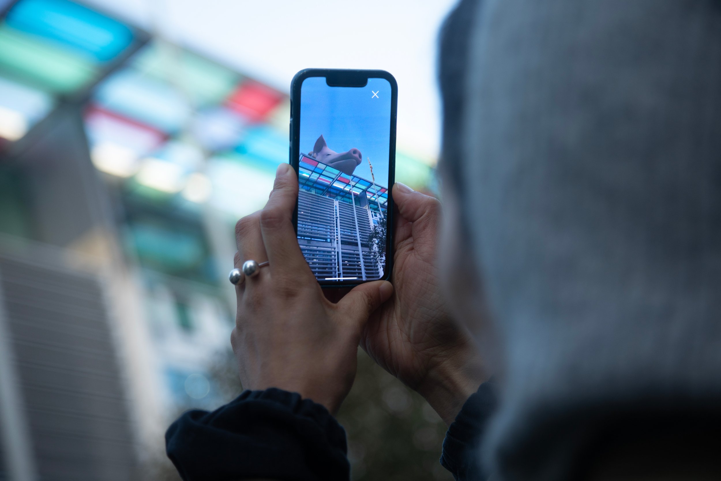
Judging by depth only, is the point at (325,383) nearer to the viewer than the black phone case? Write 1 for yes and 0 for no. 1
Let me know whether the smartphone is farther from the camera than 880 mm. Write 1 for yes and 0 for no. 0
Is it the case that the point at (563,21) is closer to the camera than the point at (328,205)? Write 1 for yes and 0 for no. 1
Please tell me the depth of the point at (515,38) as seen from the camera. Around 272 mm.
